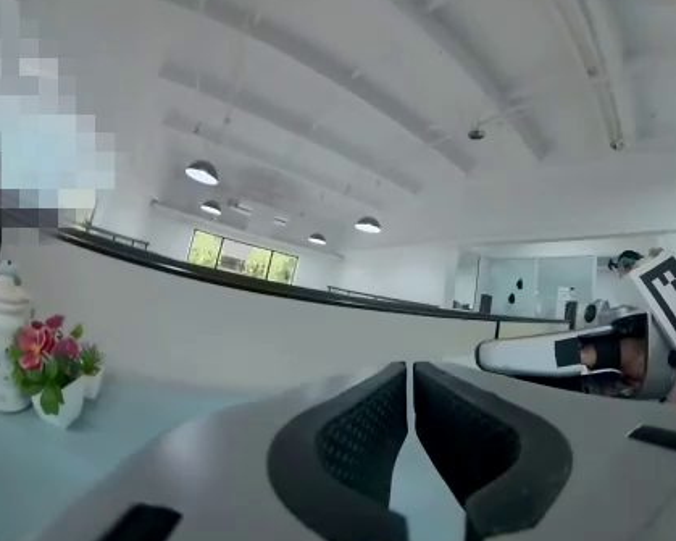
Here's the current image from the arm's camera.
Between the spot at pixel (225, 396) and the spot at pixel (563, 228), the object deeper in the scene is the spot at pixel (563, 228).
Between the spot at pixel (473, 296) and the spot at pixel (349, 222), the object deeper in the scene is the spot at pixel (349, 222).
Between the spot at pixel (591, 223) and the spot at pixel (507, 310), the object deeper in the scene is the spot at pixel (507, 310).
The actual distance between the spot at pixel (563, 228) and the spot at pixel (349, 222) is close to 516 centimeters.
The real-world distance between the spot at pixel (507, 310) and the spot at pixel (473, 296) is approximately 83 centimeters.
